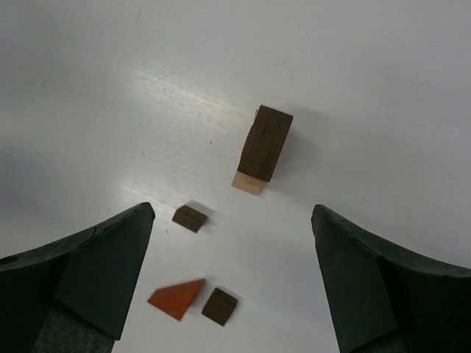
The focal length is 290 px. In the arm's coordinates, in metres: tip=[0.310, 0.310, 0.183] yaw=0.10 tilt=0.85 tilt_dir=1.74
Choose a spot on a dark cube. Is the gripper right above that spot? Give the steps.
Dark cube: pixel (218, 306)
Where the gripper would land: (249, 187)
Gap right in the picture: about -0.033 m
Gap up in the picture: about -0.131 m
Picture right, in the arm's axes = (cos(yaw), sin(yaw)) = (cos(0.10), sin(0.10)) = (0.995, 0.100)
Picture up, in the arm's axes = (-sin(yaw), cos(yaw)) = (-0.100, 0.995)
Move = gap right * picture right + gap up * picture up = -0.033 * (0.995, 0.100) + (-0.131) * (-0.100, 0.995) = (-0.020, -0.134) m
New position = tip + move = (0.310, 0.310) + (-0.020, -0.134) = (0.290, 0.176) m
Length of the move = sqrt((-0.020)^2 + (-0.134)^2) = 0.135 m
Lined up (within 0.02 m)? 0.135 >= 0.02, so no
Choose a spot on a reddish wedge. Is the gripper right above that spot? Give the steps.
Reddish wedge: pixel (176, 299)
Where the gripper would land: (249, 187)
Gap right in the picture: about -0.075 m
Gap up in the picture: about -0.118 m
Picture right, in the arm's axes = (cos(yaw), sin(yaw)) = (cos(0.10), sin(0.10)) = (0.995, 0.100)
Picture up, in the arm's axes = (-sin(yaw), cos(yaw)) = (-0.100, 0.995)
Move = gap right * picture right + gap up * picture up = -0.075 * (0.995, 0.100) + (-0.118) * (-0.100, 0.995) = (-0.063, -0.125) m
New position = tip + move = (0.310, 0.310) + (-0.063, -0.125) = (0.247, 0.185) m
Length of the move = sqrt((-0.063)^2 + (-0.125)^2) = 0.140 m
Lined up (within 0.02 m)? 0.140 >= 0.02, so no
